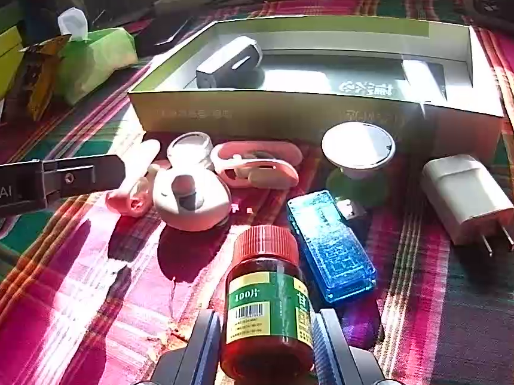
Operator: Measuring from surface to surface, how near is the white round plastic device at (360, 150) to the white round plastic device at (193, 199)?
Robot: ~0.050 meters.
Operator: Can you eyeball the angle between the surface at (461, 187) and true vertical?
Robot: ~85°.
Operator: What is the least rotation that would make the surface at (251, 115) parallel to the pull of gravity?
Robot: ~0°.
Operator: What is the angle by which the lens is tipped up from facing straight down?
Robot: ~48°.
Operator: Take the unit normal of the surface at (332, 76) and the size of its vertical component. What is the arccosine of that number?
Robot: ~1°.
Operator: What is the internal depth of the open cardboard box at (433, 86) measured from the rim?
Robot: ~0.033 meters.
